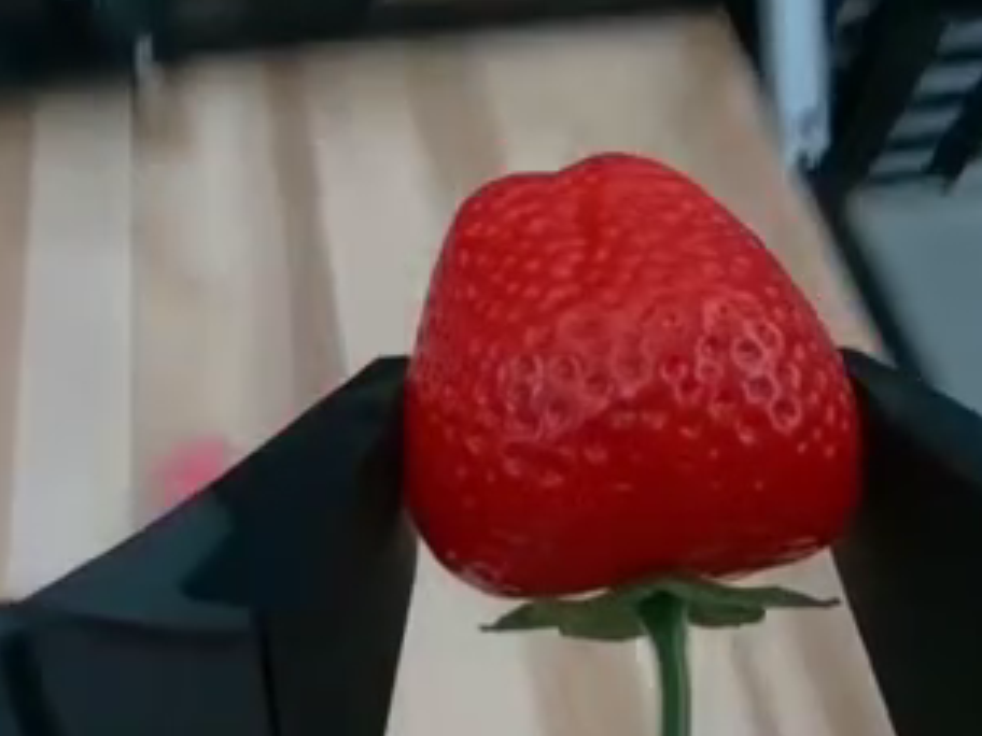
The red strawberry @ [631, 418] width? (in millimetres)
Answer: 39 millimetres
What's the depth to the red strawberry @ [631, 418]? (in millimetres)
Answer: 84 millimetres
